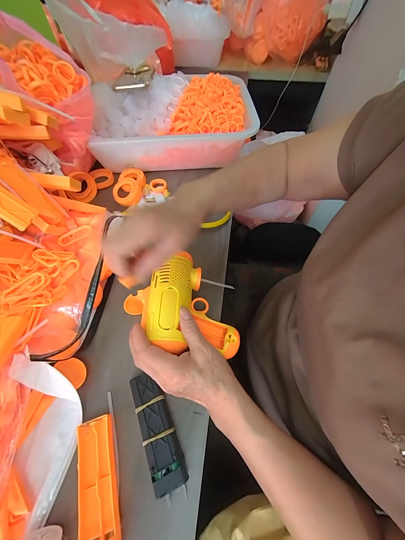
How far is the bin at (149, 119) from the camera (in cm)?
46.7
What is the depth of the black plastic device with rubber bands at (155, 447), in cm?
22.8
